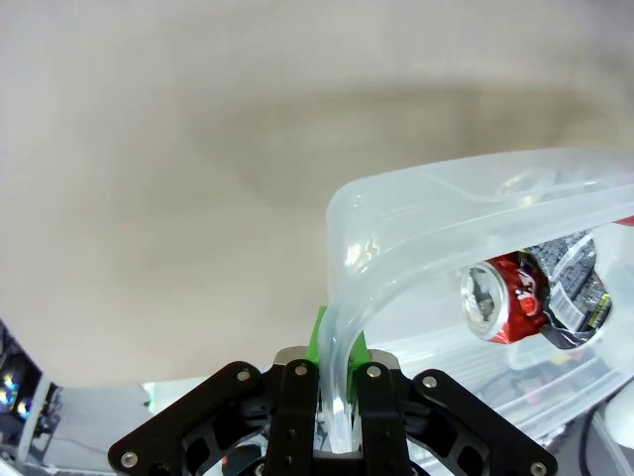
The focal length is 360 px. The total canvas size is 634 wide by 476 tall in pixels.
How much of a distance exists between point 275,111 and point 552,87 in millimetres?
277

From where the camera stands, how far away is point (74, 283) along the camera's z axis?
0.330 m

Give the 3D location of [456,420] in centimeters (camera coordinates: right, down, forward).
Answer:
(4.1, 5.2, 9.1)

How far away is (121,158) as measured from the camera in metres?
0.270

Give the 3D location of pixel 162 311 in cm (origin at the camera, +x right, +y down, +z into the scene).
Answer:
(-16.9, 7.6, 36.6)

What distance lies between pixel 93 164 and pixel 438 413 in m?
0.313

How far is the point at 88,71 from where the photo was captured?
224mm

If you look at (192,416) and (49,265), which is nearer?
(192,416)

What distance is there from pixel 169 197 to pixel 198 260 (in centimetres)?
7.0

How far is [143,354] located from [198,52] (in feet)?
1.153

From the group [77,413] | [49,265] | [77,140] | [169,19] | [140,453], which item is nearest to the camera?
[140,453]

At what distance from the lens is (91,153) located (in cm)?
26.2

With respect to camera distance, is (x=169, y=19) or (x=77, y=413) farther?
(x=77, y=413)

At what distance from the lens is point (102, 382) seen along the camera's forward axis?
423 mm

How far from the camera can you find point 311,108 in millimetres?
275

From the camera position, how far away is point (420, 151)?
0.308 metres

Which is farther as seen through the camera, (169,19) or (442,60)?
(442,60)

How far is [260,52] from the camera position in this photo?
244 millimetres

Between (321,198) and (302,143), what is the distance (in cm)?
5.5

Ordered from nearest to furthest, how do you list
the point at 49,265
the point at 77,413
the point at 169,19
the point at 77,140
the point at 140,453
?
the point at 140,453 < the point at 169,19 < the point at 77,140 < the point at 49,265 < the point at 77,413

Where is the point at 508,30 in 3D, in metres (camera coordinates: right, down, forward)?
(0.173, -0.192, 0.251)

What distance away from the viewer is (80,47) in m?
0.212

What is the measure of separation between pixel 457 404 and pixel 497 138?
0.966 ft
